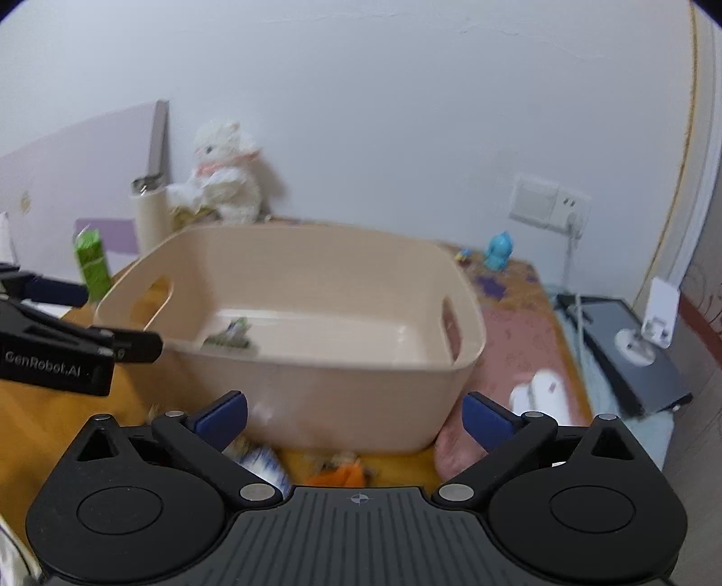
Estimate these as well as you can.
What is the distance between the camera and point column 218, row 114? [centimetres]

59cm

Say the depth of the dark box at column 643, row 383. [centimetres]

41cm

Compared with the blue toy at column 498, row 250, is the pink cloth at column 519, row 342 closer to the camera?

yes

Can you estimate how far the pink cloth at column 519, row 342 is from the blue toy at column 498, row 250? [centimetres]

32cm

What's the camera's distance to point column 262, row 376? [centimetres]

20cm

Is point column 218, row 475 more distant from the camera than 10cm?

no

